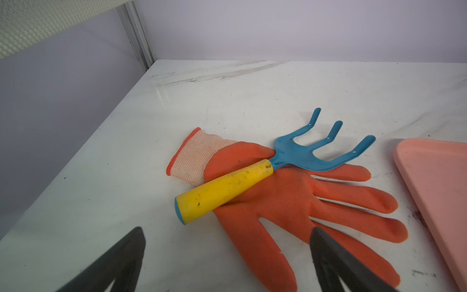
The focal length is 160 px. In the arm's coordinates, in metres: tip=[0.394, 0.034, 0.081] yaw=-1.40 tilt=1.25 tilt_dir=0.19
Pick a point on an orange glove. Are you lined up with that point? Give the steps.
Orange glove: pixel (290, 202)
Where the gripper would land if it went straight down: (234, 262)
Offset right in the picture ≈ 0.053 m
Offset up in the picture ≈ 0.039 m
Picture right, in the arm's axes = (cos(yaw), sin(yaw)) = (cos(-1.40), sin(-1.40)) = (0.170, -0.985)
Picture up, in the arm's axes = (-sin(yaw), cos(yaw)) = (0.985, 0.170)
Move = offset right * picture right + offset up * picture up = 0.053 * (0.170, -0.985) + 0.039 * (0.985, 0.170) = (0.047, -0.046) m
Goal = tip + move = (0.394, 0.034) + (0.047, -0.046) = (0.441, -0.012) m
Distance to move = sqrt(0.047^2 + (-0.046)^2) = 0.066 m
Lined up (within 0.02 m)? 0.066 >= 0.02, so no
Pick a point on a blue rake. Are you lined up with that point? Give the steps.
Blue rake: pixel (253, 174)
Where the gripper would land if it went straight down: (234, 262)
Offset right in the picture ≈ 0.021 m
Offset up in the picture ≈ 0.063 m
Picture right, in the arm's axes = (cos(yaw), sin(yaw)) = (cos(-1.40), sin(-1.40)) = (0.170, -0.985)
Picture up, in the arm's axes = (-sin(yaw), cos(yaw)) = (0.985, 0.170)
Move = offset right * picture right + offset up * picture up = 0.021 * (0.170, -0.985) + 0.063 * (0.985, 0.170) = (0.066, -0.010) m
Goal = tip + move = (0.394, 0.034) + (0.066, -0.010) = (0.460, 0.024) m
Distance to move = sqrt(0.066^2 + (-0.010)^2) = 0.067 m
Lined up (within 0.02 m)? 0.067 >= 0.02, so no
